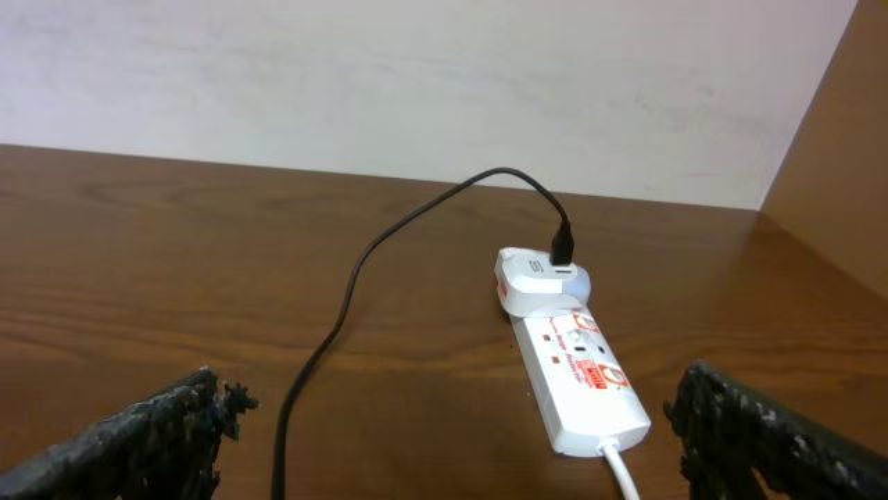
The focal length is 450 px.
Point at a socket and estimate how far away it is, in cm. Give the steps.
Location: (583, 372)
Edges: (534, 395), (619, 366)
Size in the image = sqrt((619 - 534)^2 + (395 - 366)^2) = 90 px
True size: about 6.2 cm
Distance = focal length * true size / size in the image = 450 * 6.2 / 90 = 31.0 cm
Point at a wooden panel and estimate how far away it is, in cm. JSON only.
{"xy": [847, 167], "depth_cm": 53.6}
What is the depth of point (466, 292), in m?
0.41
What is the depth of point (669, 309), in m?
0.42
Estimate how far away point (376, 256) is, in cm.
44.4
